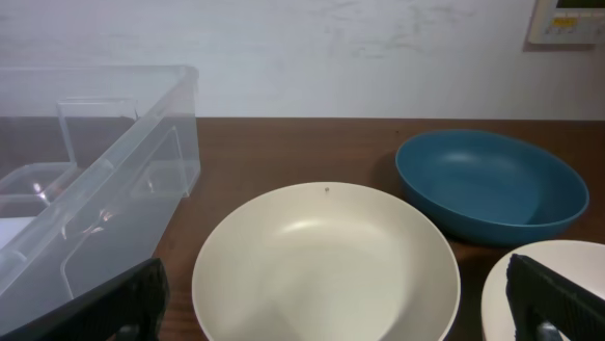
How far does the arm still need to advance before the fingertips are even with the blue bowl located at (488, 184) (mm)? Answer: It's 314mm.
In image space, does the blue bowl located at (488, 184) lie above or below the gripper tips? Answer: The blue bowl located at (488, 184) appears above the gripper tips in the image.
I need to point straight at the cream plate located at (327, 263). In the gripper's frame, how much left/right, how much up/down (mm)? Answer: It's 3mm to the left and 159mm down in the gripper's frame.
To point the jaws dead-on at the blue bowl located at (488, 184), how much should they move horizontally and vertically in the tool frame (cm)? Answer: The in-plane displacement from the gripper axis to the blue bowl located at (488, 184) amounts to 20.7cm to the right and 15.0cm down.
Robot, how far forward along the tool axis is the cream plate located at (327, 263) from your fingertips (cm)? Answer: Approximately 17.7cm.
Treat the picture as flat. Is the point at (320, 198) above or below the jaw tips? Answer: In the picture, the point at (320, 198) is above the jaw tips.
